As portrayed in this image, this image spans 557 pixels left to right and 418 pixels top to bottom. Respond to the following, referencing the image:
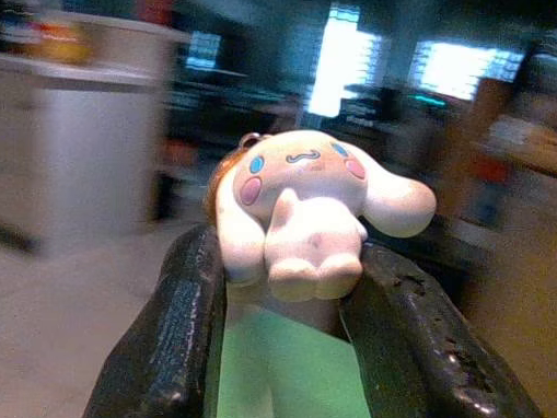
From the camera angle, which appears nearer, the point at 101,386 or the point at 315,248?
the point at 101,386

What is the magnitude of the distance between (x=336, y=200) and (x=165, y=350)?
2.04 inches

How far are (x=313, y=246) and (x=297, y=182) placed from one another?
0.73 inches

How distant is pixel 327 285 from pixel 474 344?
2.9 cm

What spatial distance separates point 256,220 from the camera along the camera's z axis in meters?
0.098

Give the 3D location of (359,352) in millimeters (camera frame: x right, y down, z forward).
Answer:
(17, 31, 94)

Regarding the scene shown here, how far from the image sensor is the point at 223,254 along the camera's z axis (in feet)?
0.315

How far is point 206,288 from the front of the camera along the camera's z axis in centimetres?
8.1

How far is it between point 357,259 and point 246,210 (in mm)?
27

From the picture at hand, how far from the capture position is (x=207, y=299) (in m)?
0.078

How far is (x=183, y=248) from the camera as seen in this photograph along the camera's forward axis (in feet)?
0.301

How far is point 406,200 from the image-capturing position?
99 mm

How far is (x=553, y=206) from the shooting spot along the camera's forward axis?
1.515ft

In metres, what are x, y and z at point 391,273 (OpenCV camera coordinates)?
(0.021, 0.012, 0.085)

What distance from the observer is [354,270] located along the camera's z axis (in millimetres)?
86

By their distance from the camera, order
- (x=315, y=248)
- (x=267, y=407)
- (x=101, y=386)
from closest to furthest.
(x=101, y=386) → (x=315, y=248) → (x=267, y=407)

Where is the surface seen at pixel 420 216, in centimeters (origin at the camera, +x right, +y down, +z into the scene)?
(3.1, 0.2, 9.9)

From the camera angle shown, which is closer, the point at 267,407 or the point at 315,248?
the point at 315,248

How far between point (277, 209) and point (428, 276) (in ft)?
0.107

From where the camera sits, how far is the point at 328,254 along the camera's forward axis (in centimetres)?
8.6

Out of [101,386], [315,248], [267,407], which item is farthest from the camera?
[267,407]
